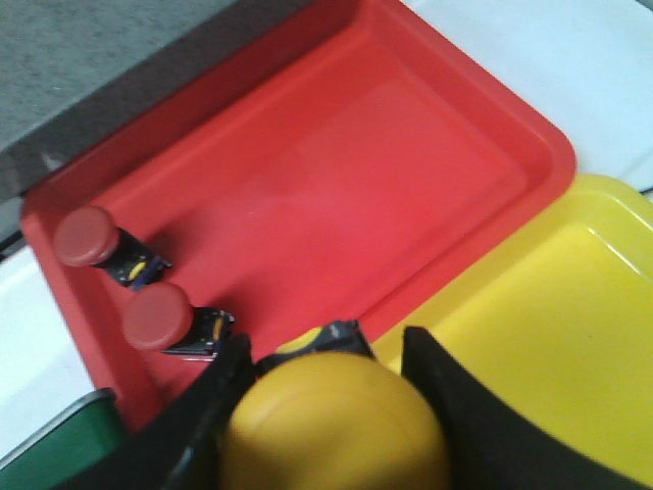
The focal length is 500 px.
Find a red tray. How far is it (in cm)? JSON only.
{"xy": [332, 173], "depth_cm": 38.0}
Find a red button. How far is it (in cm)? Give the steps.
Position in the image: (157, 319)
Edge pixels: (123, 316), (192, 316)
Size in the image = 192 − 123 = 69 px
Physical size ≈ 3.8 cm
Depth = focal length × physical size / size in the image = 500 × 3.8 / 69 = 27.5 cm
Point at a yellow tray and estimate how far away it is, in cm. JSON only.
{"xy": [547, 319], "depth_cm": 30.9}
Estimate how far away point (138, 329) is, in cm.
27.6
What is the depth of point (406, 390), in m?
0.085
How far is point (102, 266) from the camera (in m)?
0.331
